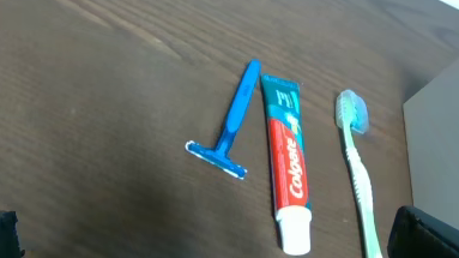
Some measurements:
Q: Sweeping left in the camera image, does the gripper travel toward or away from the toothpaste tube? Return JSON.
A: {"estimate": "away from"}
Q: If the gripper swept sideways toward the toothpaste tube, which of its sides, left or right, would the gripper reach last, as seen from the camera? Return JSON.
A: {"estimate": "right"}
